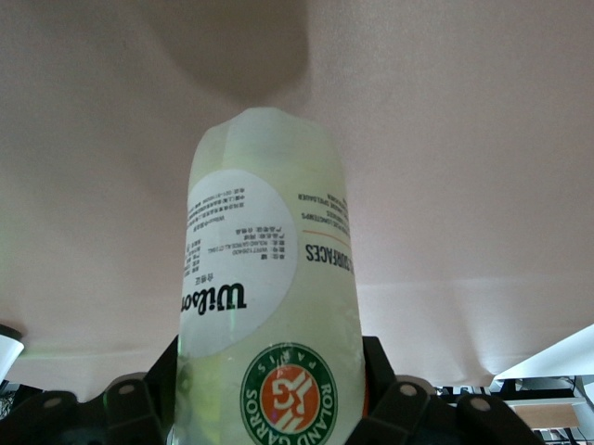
Query: How far is the surface at (470, 265) from the surface at (227, 306)?
Result: 36.9 cm
Query: please estimate depth for the surface at (227, 306)
Result: 11.2 cm
Query: The surface at (44, 398) — depth?
Result: 10.1 cm
Query: Is the surface at (73, 425) nearer than 4 cm to the camera or not?
Result: nope
Query: Of the surface at (470, 265) and the surface at (85, 67), which one is farther from the camera?
Result: the surface at (470, 265)
Query: Compared with the surface at (340, 70), is the surface at (541, 341) closer to the camera?
Result: nope
Query: So how far is the surface at (44, 398) from the surface at (340, 70)?
Result: 19.3 cm
Query: need distance the surface at (541, 341) to the surface at (73, 425)
Result: 82.4 cm
